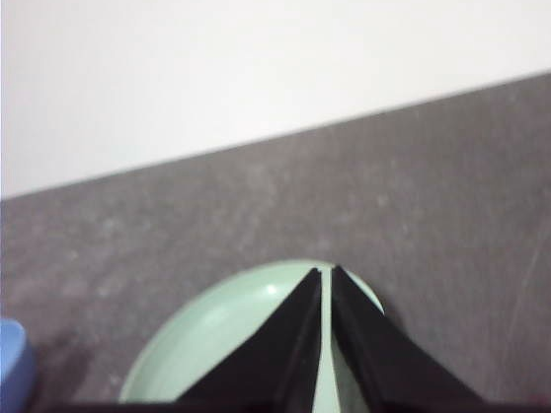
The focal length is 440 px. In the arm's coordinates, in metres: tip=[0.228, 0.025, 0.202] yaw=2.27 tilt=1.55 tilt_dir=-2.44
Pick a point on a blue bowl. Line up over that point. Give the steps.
Blue bowl: at (13, 364)
Spot straight below the gripper: below the picture
Offset right in the picture ~ -0.285 m
Offset up in the picture ~ 0.159 m
Picture right, in the arm's axes = (cos(yaw), sin(yaw)) = (cos(2.27), sin(2.27)) = (-0.644, 0.765)
Picture up, in the arm's axes = (-sin(yaw), cos(yaw)) = (-0.765, -0.644)
Move = offset right * picture right + offset up * picture up = -0.285 * (-0.644, 0.765) + 0.159 * (-0.765, -0.644) = (0.062, -0.320) m
Target = tip + move = (0.228, 0.025) + (0.062, -0.320) = (0.290, -0.295) m
Length of the move = sqrt(0.062**2 + (-0.320)**2) = 0.326 m
Lined up to begin with (within 0.02 m)? 0.326 >= 0.02, so no
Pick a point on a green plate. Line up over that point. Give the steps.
Green plate: at (213, 338)
Spot straight below the gripper: below the picture
Offset right in the picture ~ -0.151 m
Offset up in the picture ~ 0.196 m
Picture right, in the arm's axes = (cos(yaw), sin(yaw)) = (cos(2.27), sin(2.27)) = (-0.644, 0.765)
Picture up, in the arm's axes = (-sin(yaw), cos(yaw)) = (-0.765, -0.644)
Move = offset right * picture right + offset up * picture up = -0.151 * (-0.644, 0.765) + 0.196 * (-0.765, -0.644) = (-0.053, -0.242) m
Target = tip + move = (0.228, 0.025) + (-0.053, -0.242) = (0.175, -0.217) m
Length of the move = sqrt((-0.053)**2 + (-0.242)**2) = 0.248 m
Lined up to begin with (within 0.02 m)? 0.248 >= 0.02, so no
